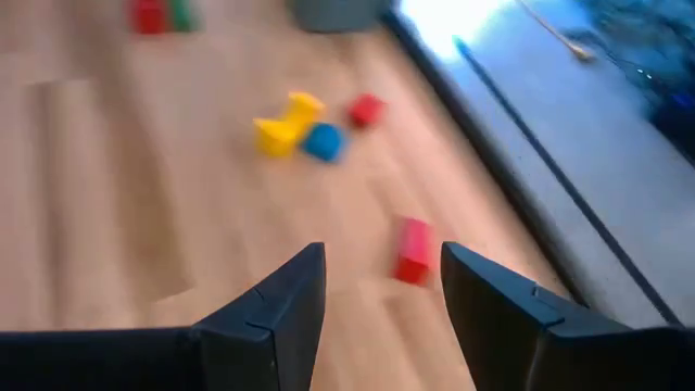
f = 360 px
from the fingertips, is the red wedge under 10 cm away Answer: no
